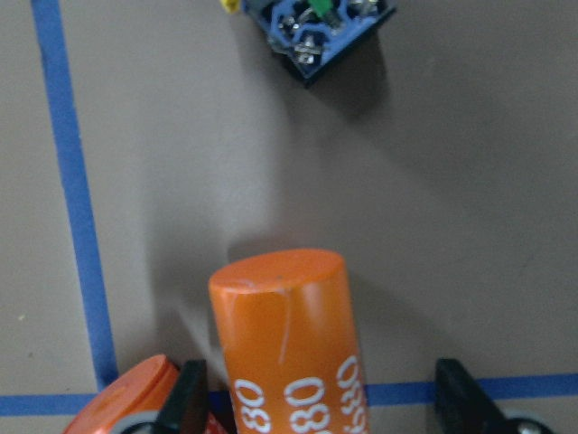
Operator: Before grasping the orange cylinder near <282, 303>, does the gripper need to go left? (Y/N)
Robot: Y
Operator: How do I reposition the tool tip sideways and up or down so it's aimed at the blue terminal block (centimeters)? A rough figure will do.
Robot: Left by 1 cm, then up by 12 cm
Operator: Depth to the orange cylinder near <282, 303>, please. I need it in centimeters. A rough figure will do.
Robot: About 11 cm
